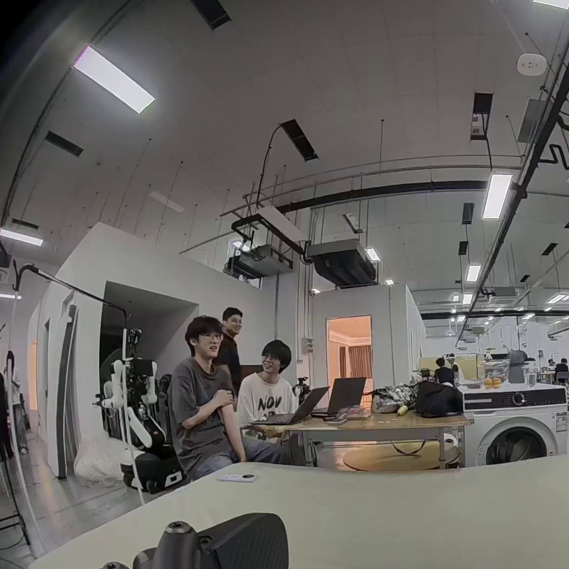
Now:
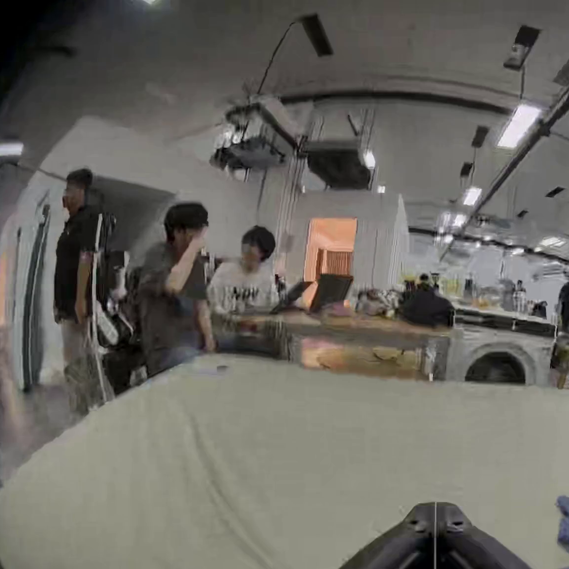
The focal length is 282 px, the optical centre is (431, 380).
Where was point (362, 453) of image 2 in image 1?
[367, 549]
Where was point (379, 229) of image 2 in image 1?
[392, 321]
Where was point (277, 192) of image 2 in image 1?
[291, 297]
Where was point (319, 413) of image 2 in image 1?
[333, 515]
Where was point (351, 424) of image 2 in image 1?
[360, 523]
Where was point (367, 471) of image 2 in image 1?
[369, 565]
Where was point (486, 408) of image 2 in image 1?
[496, 491]
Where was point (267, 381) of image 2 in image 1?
[289, 487]
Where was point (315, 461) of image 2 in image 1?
[325, 559]
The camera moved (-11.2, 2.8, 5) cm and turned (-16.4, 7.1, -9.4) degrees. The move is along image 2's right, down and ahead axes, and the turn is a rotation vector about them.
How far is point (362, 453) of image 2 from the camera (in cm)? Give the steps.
Match in image 1: (367, 549)
Lens distortion: too large to triangulate
Depth ≈ 51.4 cm
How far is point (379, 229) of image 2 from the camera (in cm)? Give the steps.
Match in image 1: (392, 321)
Lens distortion: too large to triangulate
Depth ≈ 558.9 cm
